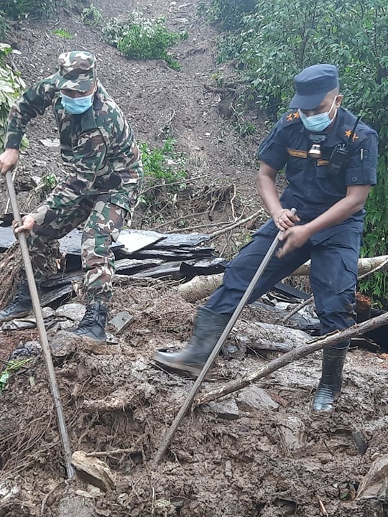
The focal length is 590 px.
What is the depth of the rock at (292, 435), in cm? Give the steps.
Edge pixels: (291, 415), (291, 451)
Real span ≈ 20.2 cm
Span in the image = 451 - 415 = 36 px
Depth = focal length × real span / span in the image = 590 × 20.2 / 36 = 331.1 cm
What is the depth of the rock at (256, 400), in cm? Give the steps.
Edge pixels: (237, 405), (278, 403)
Real span ≈ 24.5 cm
Span in the image = √((278 - 237)² + (405 - 403)²) = 41 px
Depth = focal length × real span / span in the image = 590 × 24.5 / 41 = 352.6 cm
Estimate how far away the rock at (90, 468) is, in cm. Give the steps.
Edge pixels: (71, 458), (115, 484)
Real span ≈ 25.7 cm
Span in the image = √((115 - 71)² + (484 - 458)²) = 51 px
Depth = focal length × real span / span in the image = 590 × 25.7 / 51 = 297.3 cm
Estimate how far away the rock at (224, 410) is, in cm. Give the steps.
Edge pixels: (206, 407), (238, 407)
Real span ≈ 18.8 cm
Span in the image = 238 - 206 = 32 px
Depth = focal length × real span / span in the image = 590 × 18.8 / 32 = 346.6 cm
